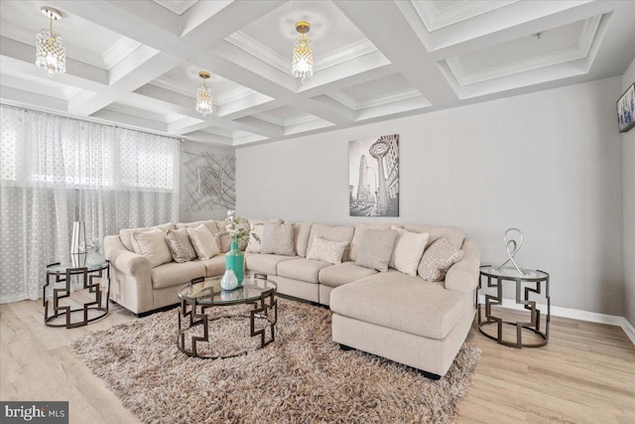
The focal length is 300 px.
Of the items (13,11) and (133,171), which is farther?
(133,171)

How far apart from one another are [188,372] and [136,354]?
571 millimetres

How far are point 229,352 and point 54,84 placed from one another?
396cm

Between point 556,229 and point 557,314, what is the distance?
2.97ft

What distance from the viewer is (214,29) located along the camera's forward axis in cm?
215

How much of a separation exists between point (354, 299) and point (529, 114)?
2.88 meters

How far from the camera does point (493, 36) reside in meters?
2.23

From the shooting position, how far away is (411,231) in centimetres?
349

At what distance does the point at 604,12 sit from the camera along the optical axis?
1954mm

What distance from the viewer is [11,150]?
3715 millimetres

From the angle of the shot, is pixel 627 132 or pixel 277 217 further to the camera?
pixel 277 217

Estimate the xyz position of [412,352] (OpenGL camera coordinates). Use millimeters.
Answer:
(662, -977, -2088)

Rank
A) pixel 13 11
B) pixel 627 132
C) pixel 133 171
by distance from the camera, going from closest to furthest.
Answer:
pixel 13 11 < pixel 627 132 < pixel 133 171

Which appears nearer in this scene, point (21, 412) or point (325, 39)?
point (21, 412)

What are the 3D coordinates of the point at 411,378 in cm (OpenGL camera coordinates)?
(64, -114, -204)

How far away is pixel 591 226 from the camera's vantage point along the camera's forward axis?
3.04 meters

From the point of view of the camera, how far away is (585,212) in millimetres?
3066

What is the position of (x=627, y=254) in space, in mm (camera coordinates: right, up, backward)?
(2894, -398, -2791)

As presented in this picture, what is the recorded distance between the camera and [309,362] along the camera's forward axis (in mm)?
2236

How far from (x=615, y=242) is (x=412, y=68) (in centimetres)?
264

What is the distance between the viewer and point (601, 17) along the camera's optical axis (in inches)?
86.6

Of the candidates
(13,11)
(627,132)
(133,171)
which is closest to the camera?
(13,11)

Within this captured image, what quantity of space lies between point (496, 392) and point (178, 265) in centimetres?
332
